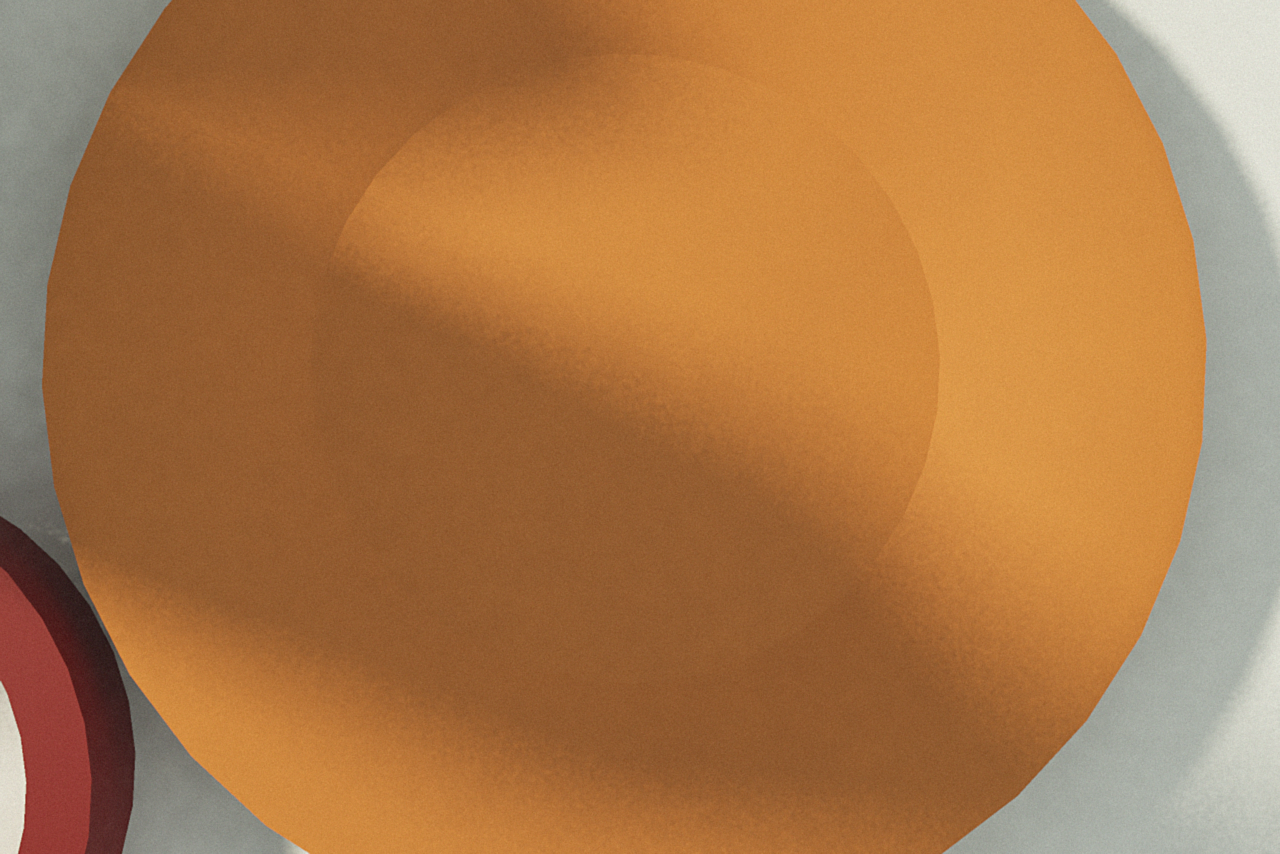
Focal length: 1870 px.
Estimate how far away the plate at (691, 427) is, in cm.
28.2
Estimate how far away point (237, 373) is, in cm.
29.1
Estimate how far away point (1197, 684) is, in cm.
29.9
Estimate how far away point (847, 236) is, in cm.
29.6
